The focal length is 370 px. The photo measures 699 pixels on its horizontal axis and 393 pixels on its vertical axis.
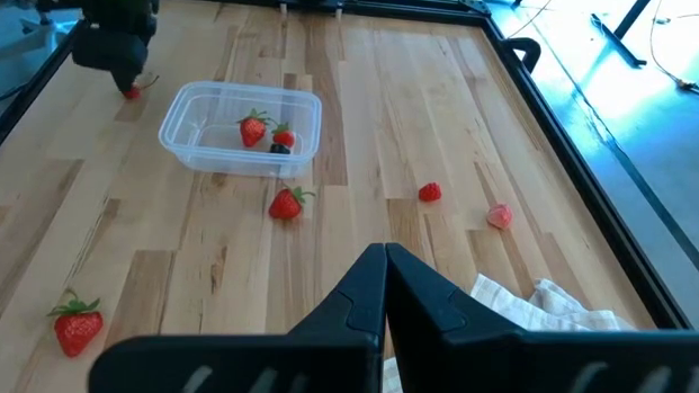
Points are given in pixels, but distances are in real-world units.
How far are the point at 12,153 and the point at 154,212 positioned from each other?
0.183 meters

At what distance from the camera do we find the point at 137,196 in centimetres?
40.1

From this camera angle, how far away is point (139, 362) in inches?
1.40

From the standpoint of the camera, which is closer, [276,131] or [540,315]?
[540,315]

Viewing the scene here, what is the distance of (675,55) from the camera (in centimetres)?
244.1

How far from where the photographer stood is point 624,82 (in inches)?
84.10

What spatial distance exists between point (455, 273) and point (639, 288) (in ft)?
0.757

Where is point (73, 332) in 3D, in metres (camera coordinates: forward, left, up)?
(0.300, 0.229, -0.113)

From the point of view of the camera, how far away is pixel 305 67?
1.952 feet

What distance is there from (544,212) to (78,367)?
529mm

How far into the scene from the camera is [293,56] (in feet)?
1.993

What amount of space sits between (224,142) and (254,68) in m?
0.169

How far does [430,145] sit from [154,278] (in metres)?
0.383

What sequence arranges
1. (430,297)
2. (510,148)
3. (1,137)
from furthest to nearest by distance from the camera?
1. (510,148)
2. (1,137)
3. (430,297)

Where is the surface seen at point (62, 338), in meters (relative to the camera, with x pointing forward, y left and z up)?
(0.297, 0.236, -0.117)

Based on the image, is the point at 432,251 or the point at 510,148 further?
the point at 510,148

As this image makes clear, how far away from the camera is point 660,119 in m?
1.946

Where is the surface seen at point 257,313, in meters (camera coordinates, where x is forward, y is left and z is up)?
(0.346, 0.088, -0.111)

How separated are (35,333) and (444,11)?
82.5cm

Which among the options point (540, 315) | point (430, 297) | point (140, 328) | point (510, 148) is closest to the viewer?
point (430, 297)

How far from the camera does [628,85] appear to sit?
2.130 metres

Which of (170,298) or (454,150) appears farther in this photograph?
(454,150)

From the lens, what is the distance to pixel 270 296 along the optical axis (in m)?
0.358
